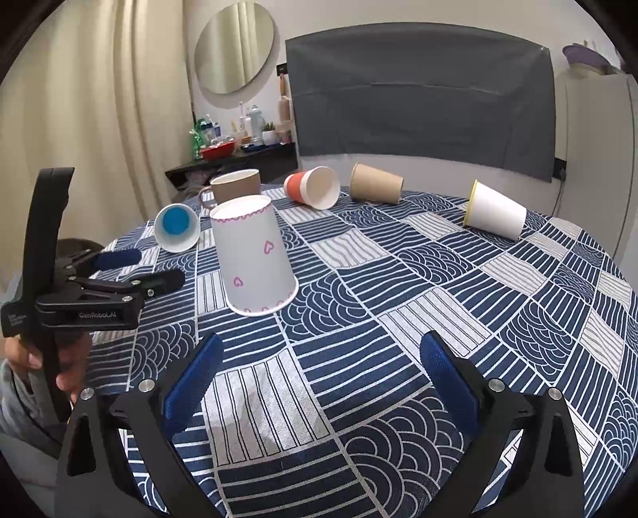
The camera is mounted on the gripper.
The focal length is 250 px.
The orange-banded cup at (315, 187) — how wide is it in reality?
A: 5 cm
B: 9 cm
Answer: B
Give me the range from the camera to the brown paper cup at (371, 184).
A: 82 cm
B: 169 cm
C: 40 cm
Answer: C
